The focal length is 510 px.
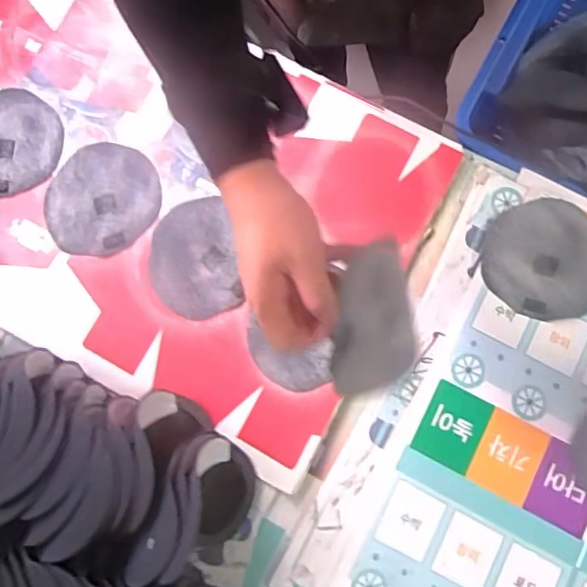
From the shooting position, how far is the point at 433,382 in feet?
2.02

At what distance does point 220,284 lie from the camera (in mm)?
663

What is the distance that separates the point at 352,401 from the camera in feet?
2.13

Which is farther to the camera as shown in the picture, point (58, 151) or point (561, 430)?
point (58, 151)

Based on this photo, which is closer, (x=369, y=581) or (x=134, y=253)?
(x=369, y=581)

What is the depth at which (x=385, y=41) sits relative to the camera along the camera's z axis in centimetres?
68.8

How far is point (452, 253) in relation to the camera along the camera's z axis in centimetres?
61.1

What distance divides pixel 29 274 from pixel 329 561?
508 mm

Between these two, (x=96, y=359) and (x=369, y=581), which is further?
(x=96, y=359)

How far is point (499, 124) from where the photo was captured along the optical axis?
0.75 m

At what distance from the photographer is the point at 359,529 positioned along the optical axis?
635mm

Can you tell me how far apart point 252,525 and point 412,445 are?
20.9 cm

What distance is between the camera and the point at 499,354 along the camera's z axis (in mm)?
600

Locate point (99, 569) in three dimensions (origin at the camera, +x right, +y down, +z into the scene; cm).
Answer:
(-19.5, 28.0, 64.3)

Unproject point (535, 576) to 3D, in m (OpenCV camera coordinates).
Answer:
(0.279, 0.312, 0.598)

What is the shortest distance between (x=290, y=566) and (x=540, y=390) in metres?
0.35

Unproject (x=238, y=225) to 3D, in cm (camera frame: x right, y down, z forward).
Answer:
(-3.6, -5.1, 36.7)

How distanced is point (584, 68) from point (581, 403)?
486mm

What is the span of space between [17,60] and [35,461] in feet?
1.70

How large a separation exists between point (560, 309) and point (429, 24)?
40.5cm

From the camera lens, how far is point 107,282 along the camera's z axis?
704 millimetres
